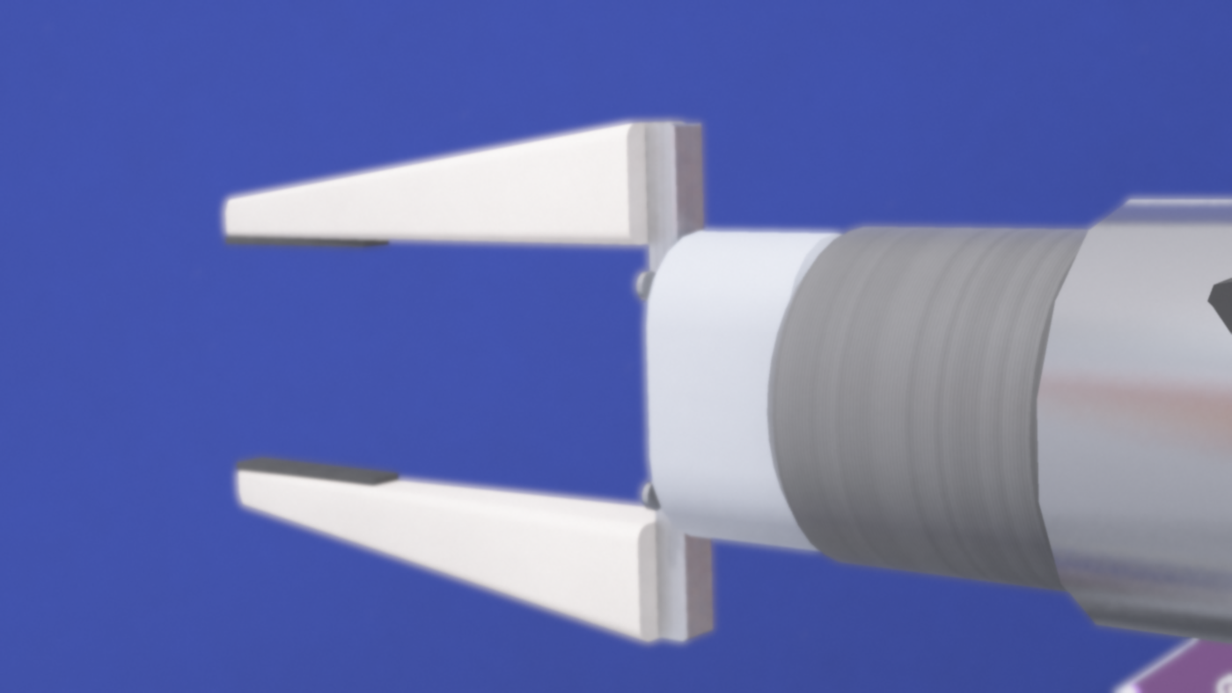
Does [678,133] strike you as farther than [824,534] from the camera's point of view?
Yes

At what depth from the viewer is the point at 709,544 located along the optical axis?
13.59 inches

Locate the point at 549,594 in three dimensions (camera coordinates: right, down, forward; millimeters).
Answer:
(-11, 43, 353)

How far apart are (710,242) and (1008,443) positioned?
70mm

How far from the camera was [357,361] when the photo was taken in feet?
4.603

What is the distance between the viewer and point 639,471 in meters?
1.383

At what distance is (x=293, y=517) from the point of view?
0.396m

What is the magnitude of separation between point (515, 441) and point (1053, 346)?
112.8 centimetres

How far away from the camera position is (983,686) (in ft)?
4.416

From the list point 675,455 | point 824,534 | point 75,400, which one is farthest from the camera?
point 75,400

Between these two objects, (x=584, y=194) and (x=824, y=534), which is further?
(x=584, y=194)

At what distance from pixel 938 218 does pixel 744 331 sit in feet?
3.712

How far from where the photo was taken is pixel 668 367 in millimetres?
324

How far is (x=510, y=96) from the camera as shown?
4.752 ft

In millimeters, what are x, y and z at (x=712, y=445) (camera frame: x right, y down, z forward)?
(15, 15, 320)

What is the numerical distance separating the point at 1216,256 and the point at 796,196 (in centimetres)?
116.9

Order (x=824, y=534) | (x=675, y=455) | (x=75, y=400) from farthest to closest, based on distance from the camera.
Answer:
(x=75, y=400) → (x=675, y=455) → (x=824, y=534)

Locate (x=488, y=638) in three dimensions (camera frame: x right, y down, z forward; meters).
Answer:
(-0.084, 0.193, 1.357)

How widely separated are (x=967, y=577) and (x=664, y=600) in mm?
61

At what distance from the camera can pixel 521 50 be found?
1457 mm

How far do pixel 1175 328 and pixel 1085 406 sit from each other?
0.015 meters

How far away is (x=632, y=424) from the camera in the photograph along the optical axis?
1.391m
